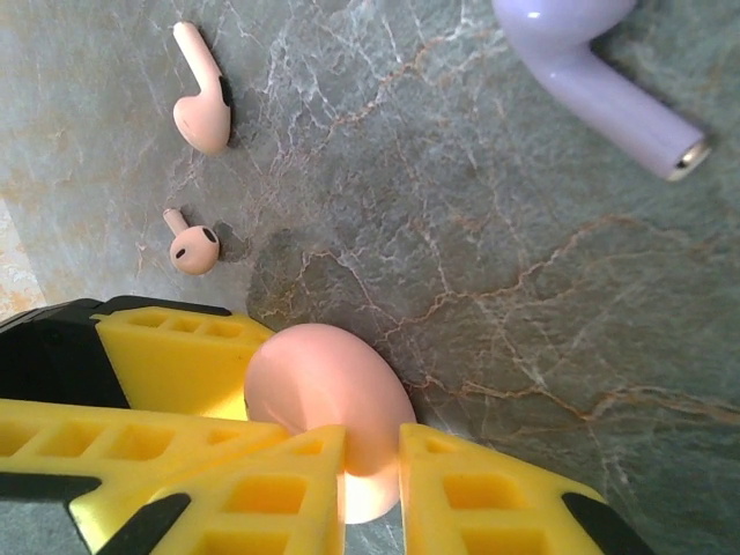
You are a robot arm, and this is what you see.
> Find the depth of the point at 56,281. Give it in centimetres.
Its depth is about 43.8 centimetres.
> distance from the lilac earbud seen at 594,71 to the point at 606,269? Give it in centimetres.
My estimate is 2.7 centimetres.
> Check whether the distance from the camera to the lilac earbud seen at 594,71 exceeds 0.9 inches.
yes
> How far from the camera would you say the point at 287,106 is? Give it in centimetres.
Somewhere near 10.2 centimetres.
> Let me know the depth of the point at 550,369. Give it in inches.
That's 3.0 inches.
